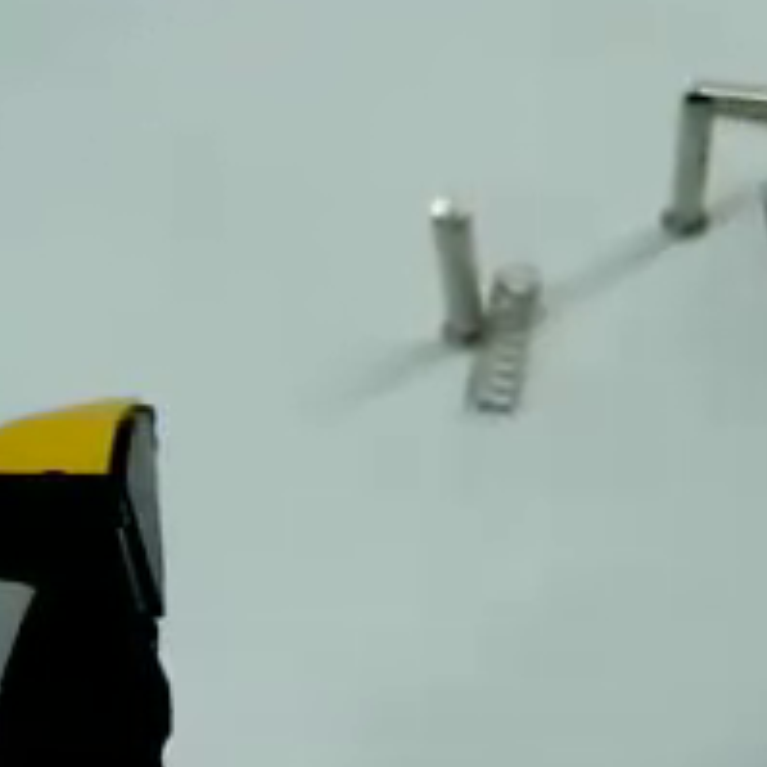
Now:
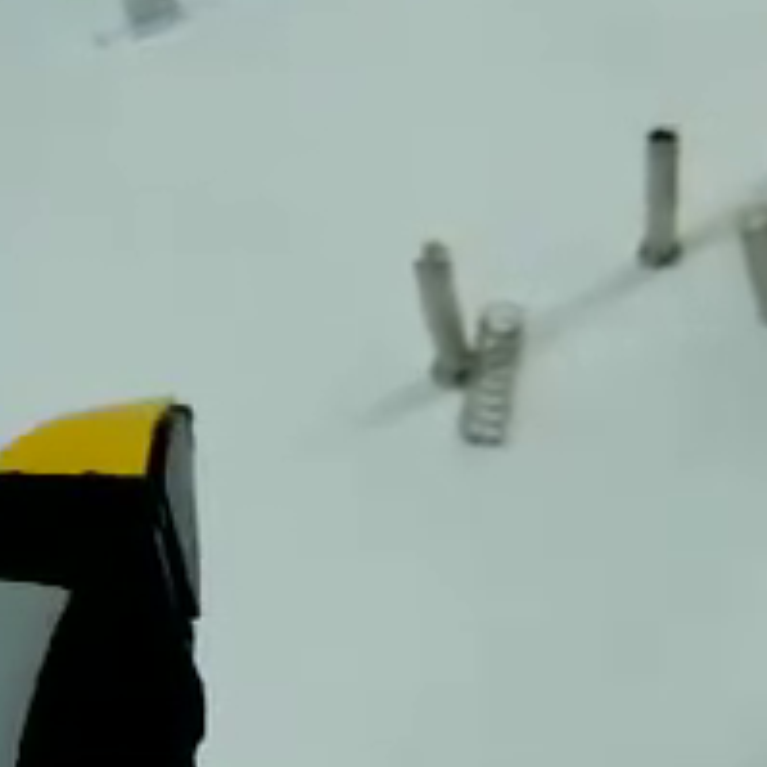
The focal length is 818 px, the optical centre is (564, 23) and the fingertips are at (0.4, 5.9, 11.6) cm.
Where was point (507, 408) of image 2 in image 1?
[520, 375]
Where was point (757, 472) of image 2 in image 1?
out of view
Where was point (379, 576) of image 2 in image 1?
[375, 548]
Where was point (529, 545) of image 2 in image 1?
[535, 521]
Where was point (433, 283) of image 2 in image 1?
[450, 240]
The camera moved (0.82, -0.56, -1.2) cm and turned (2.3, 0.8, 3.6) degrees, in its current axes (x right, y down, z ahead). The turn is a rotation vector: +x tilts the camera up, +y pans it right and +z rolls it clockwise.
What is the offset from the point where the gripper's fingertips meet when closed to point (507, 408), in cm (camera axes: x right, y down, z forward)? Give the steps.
Same point in image 1: (520, 375)
Lens distortion: too large to triangulate
Estimated depth ≈ 24.9 cm
Right of the camera ≈ -1.9 cm
Down from the camera ≈ 12.7 cm
From the fingertips = (right, down, depth) − fingertips = (-1.9, 12.7, 24.9) − (0.4, 5.9, 11.6) = (-2.3, 6.8, 13.3) cm
Is that point where the fingertips would close? no
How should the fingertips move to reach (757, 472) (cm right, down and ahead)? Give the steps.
Same point in image 1: out of view, so can't triangulate
Estimated depth ≈ 22.1 cm
Right of the camera ≈ 6.0 cm
Down from the camera ≈ 13.9 cm
From the fingertips = (right, down, depth) − fingertips = (6.0, 13.9, 22.1) − (0.4, 5.9, 11.6) = (5.6, 8.0, 10.5) cm
Is that point where the fingertips would close? no
